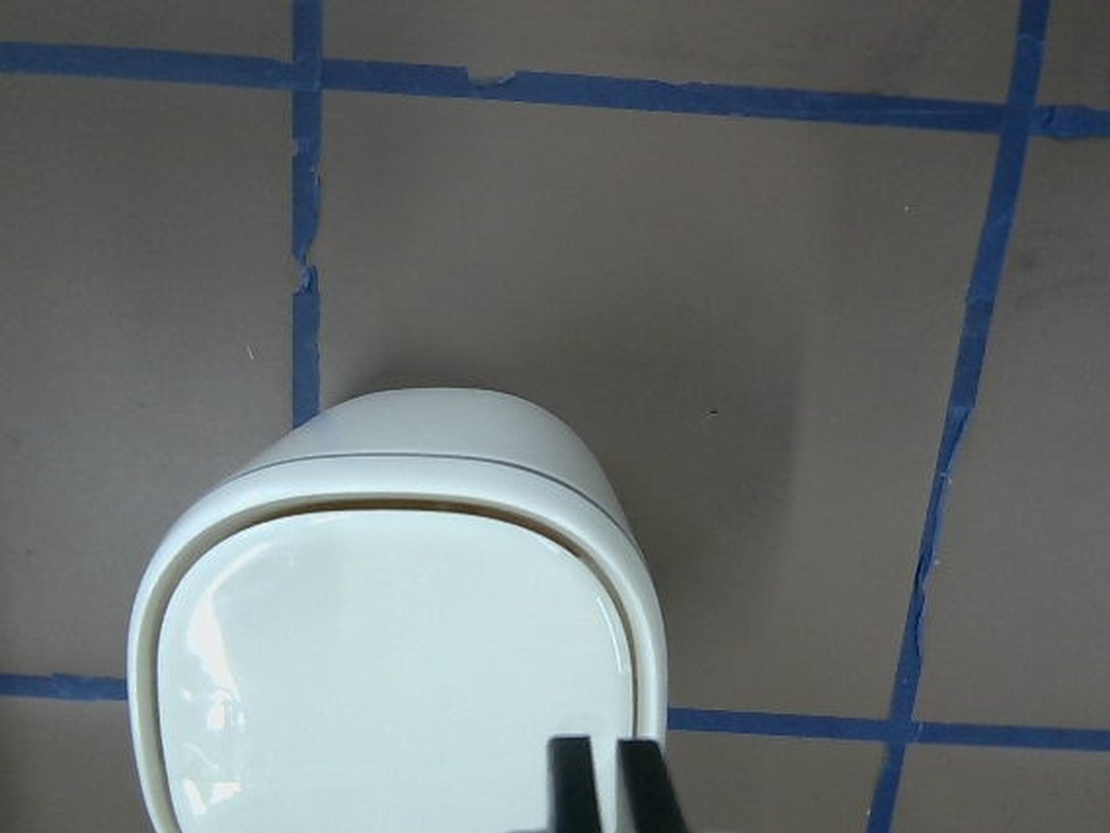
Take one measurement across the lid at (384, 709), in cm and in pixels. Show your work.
True span: about 11.3 cm
Edges: (160, 730), (632, 687)
Span in pixels = sqrt((632 - 160)^2 + (730 - 687)^2) = 474 px
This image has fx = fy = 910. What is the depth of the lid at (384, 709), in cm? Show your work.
Depth = focal length * true span / span in pixels = 910 * 11.3 / 474 = 21.7 cm
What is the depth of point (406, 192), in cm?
31.6
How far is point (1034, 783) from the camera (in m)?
0.381
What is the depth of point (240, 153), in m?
0.312
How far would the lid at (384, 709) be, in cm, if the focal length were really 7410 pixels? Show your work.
Depth = focal length * true span / span in pixels = 7410 * 11.3 / 474 = 176.7 cm
